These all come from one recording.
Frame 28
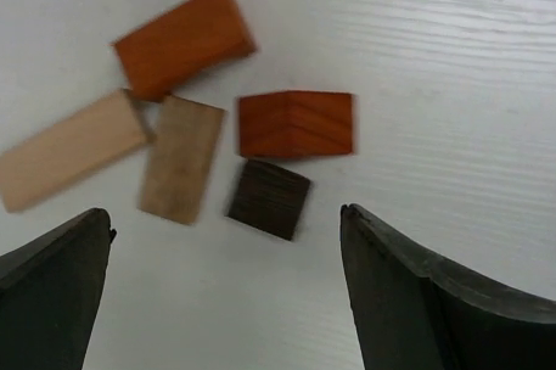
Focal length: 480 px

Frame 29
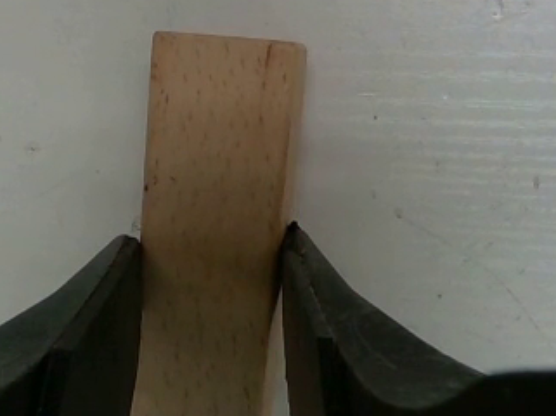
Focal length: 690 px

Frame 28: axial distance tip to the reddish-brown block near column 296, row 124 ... 6.5 centimeters
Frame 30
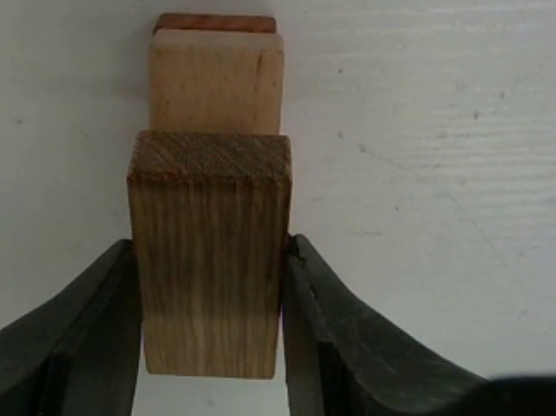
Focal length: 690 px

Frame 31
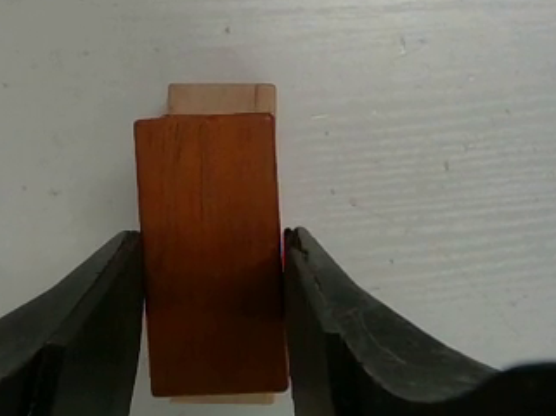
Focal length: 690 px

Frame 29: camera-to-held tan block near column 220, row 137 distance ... 13.8 centimeters
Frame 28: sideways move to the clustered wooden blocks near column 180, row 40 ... Left 2.1 centimeters
